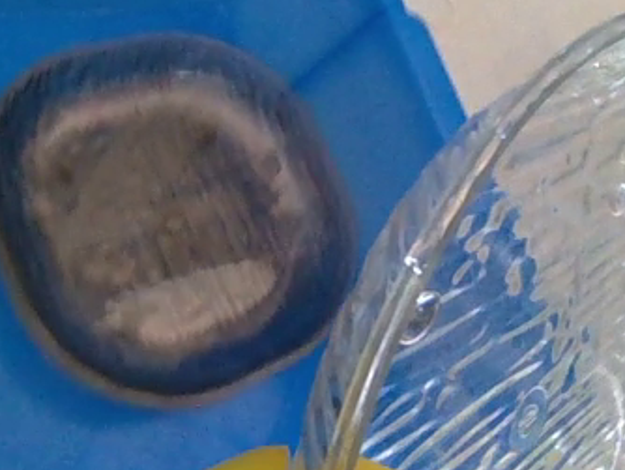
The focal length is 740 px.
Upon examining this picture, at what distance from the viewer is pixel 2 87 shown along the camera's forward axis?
0.283m

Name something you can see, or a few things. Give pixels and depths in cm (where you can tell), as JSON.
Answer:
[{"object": "clear plate", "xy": [599, 315]}, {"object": "dark plate", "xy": [161, 212], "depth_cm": 29.0}]

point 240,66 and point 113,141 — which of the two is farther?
point 240,66

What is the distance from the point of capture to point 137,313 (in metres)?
0.271

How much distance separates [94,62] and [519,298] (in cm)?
19.8

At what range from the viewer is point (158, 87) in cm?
29.4

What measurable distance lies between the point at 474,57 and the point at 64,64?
11.24 inches

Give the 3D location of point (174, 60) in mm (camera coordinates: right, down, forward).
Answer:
(-56, -70, 295)

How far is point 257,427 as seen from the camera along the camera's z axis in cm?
30.0

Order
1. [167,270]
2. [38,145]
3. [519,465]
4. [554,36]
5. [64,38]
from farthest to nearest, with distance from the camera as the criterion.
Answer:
[554,36]
[64,38]
[167,270]
[38,145]
[519,465]

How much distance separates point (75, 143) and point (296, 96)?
9.9cm

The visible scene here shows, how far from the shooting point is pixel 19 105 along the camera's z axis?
25.8 centimetres

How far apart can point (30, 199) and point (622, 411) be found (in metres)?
0.198

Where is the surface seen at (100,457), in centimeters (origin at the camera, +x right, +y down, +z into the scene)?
(-7.6, 8.0, 26.3)

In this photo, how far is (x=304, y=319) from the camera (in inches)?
11.76

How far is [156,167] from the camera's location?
11.54 inches

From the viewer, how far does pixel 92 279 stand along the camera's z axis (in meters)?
0.265

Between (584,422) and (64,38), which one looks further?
(64,38)
